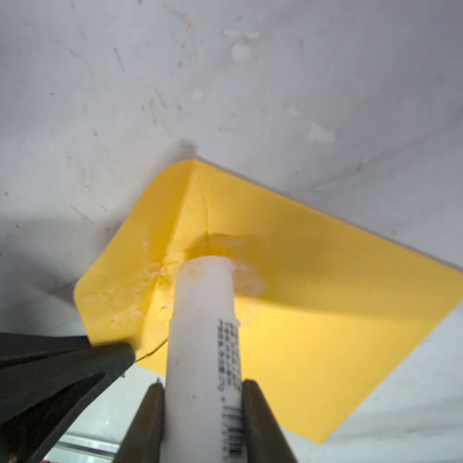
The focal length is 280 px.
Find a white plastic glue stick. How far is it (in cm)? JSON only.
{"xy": [203, 453], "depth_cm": 6.7}
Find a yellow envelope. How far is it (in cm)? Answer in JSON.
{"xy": [340, 298], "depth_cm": 11.4}
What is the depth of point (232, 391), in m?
0.080
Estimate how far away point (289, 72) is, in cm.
8.7
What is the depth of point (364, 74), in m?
0.084
